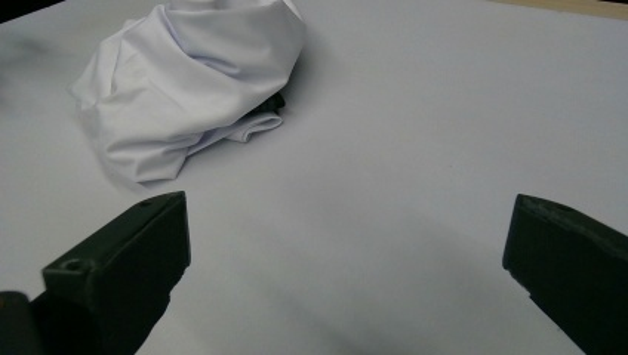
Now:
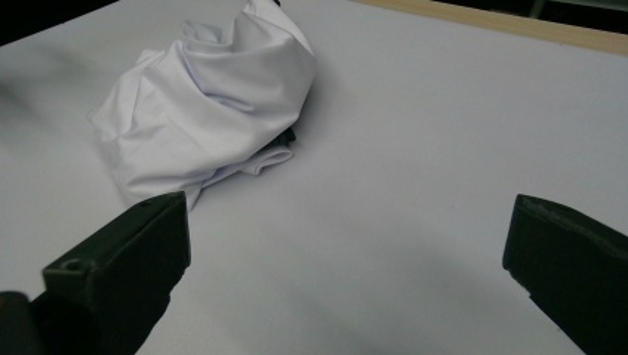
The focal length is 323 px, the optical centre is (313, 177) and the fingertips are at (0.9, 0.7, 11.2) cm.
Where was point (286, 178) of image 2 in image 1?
[275, 145]
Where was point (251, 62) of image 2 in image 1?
[236, 21]
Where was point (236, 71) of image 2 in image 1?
[221, 30]
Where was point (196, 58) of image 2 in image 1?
[178, 16]
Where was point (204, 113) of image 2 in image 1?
[188, 75]
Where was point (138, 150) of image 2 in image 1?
[118, 114]
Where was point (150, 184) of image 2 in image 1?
[131, 149]
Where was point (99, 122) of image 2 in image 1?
[79, 90]
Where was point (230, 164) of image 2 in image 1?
[216, 128]
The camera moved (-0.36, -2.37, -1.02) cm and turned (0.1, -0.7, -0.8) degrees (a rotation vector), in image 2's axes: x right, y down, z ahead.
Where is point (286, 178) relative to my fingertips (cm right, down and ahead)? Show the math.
In image 1: (275, 145)
Lens distortion: small
Corrected for the turn = (275, 145) rotated by (-0.1, 0.7, 0.8) degrees = (279, 145)
Parallax in y = 145 − 178 = -33 px
Pixels from centre = 145 − 177 = -32 px
Depth = (focal length × move down − pixels from centre × move ahead) / parallax = (323 × (-2.37) − (-32) × (-1.02)) / (-33) = (-765.51 − 32.64) / (-33) = -798.15 / (-33) = 24.2 cm
Right of the camera = (x − centre x) × depth / focal length = (286 − 313) × 24.2 / 323 = -2.0 cm
Down from the camera = (y − centre y) × depth / focal length = (178 − 177) × 24.2 / 323 = 0.1 cm
From the fingertips = (right, down, depth) − fingertips = (-2.0, 0.1, 24.2) − (0.9, 0.7, 11.2) = (-2.9, -0.6, 13.0) cm
Is that point where the fingertips would close? no
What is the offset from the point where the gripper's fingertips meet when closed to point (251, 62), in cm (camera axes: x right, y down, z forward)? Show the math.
In image 1: (236, 21)
Lens distortion: small
Corrected for the turn = (236, 21) rotated by (-0.1, 0.7, 0.8) degrees = (242, 21)
Parallax in y = 21 − 62 = -41 px
Pixels from centre = 21 − 177 = -156 px
Depth = (focal length × move down − pixels from centre × move ahead) / parallax = (323 × (-2.37) − (-156) × (-1.02)) / (-41) = (-765.51 − 159.12) / (-41) = -924.63 / (-41) = 22.6 cm
Right of the camera = (x − centre x) × depth / focal length = (251 − 313) × 22.6 / 323 = -4.3 cm
Down from the camera = (y − centre y) × depth / focal length = (62 − 177) × 22.6 / 323 = -8.0 cm
From the fingertips = (right, down, depth) − fingertips = (-4.3, -8.0, 22.6) − (0.9, 0.7, 11.2) = (-5.2, -8.7, 11.4) cm
Is that point where the fingertips would close? no
